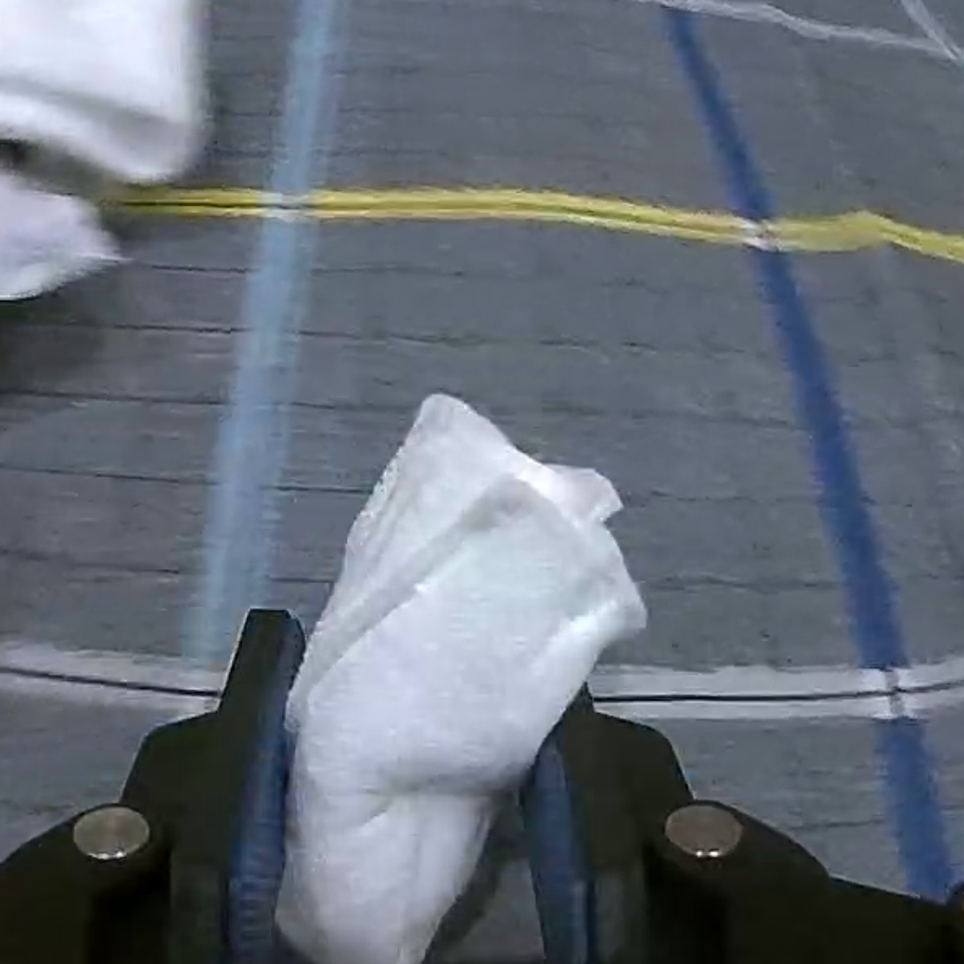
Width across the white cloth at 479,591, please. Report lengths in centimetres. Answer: 2.5 cm
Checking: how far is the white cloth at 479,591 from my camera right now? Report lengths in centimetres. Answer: 9.4 cm
